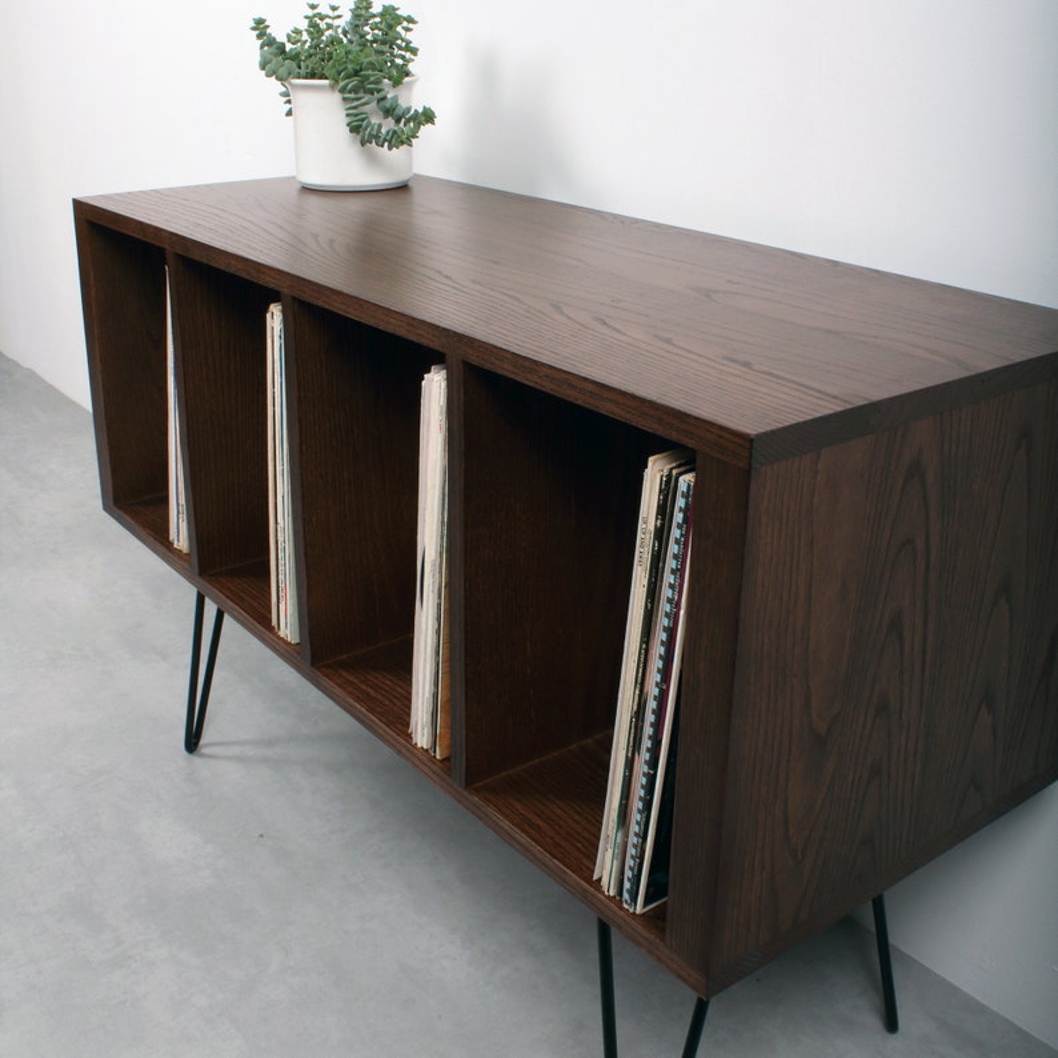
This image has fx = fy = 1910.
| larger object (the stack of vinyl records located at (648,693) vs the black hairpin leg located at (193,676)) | The stack of vinyl records. |
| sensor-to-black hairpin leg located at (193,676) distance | 196cm. |
